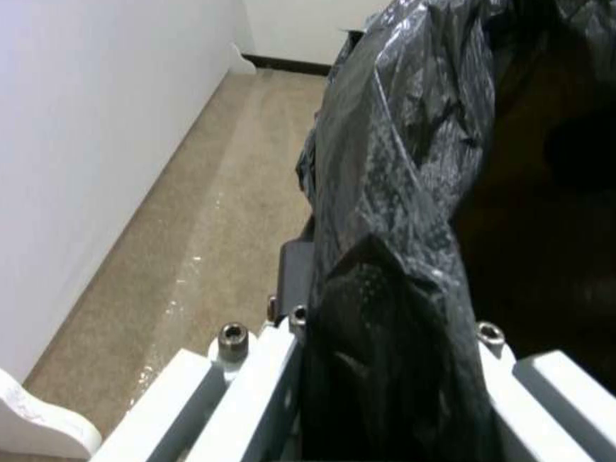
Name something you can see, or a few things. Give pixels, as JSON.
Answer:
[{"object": "crinkled bag", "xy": [390, 215]}]

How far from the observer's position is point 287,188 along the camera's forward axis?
1.032 m

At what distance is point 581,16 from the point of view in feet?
0.475

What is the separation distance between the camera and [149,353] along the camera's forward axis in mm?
601

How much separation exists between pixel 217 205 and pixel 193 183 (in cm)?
12.3

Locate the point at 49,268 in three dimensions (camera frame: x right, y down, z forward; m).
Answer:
(-0.422, 0.046, 0.555)

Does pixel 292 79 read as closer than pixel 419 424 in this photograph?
No

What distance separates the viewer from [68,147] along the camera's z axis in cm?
58.3

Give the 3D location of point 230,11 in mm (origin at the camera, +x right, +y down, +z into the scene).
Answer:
(-389, -822, 1721)

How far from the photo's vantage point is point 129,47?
0.767 metres

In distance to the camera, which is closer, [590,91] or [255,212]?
[590,91]

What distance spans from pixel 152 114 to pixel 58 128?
1.185 ft

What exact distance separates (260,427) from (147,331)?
0.632 metres

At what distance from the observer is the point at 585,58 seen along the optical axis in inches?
5.82

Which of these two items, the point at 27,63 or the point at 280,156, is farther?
the point at 280,156

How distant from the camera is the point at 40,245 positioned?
1.743 ft

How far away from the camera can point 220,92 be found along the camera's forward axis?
5.043 feet

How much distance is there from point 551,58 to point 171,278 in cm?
71.2
